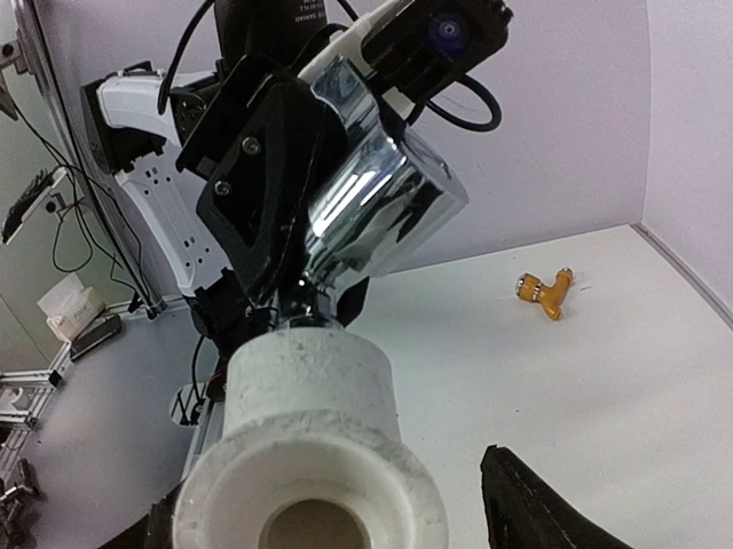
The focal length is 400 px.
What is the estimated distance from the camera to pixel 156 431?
1.675 ft

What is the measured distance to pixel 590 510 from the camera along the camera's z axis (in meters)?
0.300

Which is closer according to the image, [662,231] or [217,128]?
[217,128]

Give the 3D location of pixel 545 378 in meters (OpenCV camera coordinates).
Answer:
(0.239, 0.131, 0.453)

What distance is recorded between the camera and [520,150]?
24.28 inches

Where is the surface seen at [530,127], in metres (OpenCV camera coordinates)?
(0.292, -0.250, 0.594)

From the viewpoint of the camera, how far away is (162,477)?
44.1cm

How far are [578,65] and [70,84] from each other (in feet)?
2.909

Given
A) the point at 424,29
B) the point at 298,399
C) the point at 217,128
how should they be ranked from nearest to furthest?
the point at 298,399 < the point at 424,29 < the point at 217,128

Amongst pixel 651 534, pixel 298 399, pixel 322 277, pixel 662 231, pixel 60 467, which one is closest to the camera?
pixel 298 399

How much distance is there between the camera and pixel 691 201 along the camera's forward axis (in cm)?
50.9

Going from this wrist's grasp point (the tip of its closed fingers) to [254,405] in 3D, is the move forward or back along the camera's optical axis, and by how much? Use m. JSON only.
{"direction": "back", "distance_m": 0.025}

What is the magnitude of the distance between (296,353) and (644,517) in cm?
42.3

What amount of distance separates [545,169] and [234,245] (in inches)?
25.95

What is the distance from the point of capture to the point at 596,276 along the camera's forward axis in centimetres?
58.0

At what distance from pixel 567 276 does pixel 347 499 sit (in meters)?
0.613

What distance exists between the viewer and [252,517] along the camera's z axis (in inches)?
2.13

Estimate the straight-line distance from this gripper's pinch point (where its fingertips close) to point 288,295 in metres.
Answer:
0.050

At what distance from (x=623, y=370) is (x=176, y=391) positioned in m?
0.658

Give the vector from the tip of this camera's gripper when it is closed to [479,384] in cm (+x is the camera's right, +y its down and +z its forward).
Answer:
(15.2, 8.9, 38.1)

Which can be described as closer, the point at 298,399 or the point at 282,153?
the point at 298,399

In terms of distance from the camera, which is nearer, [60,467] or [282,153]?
[282,153]

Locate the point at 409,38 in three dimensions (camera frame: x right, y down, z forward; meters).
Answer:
(0.018, -0.085, 0.123)

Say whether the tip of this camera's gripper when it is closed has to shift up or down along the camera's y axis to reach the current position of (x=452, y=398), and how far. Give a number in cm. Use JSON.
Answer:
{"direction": "down", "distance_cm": 10.4}

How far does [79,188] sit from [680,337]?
109.7cm

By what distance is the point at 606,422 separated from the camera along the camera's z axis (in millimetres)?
375

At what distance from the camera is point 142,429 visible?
1.705ft
